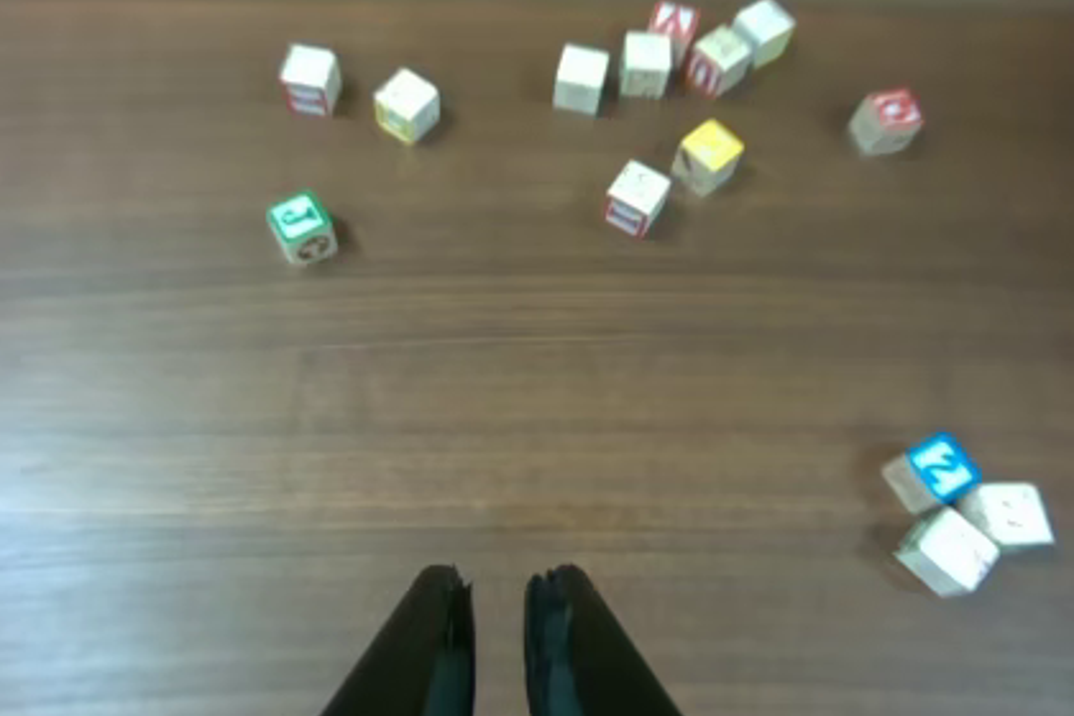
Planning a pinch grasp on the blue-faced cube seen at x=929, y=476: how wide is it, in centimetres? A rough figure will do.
From the image, the width of the blue-faced cube seen at x=929, y=476 is estimated at 4 cm.

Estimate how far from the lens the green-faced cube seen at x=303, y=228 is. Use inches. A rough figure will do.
From the lens, the green-faced cube seen at x=303, y=228 is about 19 in away.

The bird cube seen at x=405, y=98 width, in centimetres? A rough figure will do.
The real width of the bird cube seen at x=405, y=98 is roughly 4 cm.

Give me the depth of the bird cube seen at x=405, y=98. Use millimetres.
The bird cube seen at x=405, y=98 appears at a camera distance of 529 mm.

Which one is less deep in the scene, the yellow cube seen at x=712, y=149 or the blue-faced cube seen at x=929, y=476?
Between the yellow cube seen at x=712, y=149 and the blue-faced cube seen at x=929, y=476, the one closer to the camera is the blue-faced cube.

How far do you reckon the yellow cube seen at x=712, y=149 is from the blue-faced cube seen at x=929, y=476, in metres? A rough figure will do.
The distance from the yellow cube seen at x=712, y=149 to the blue-faced cube seen at x=929, y=476 is 0.23 m.

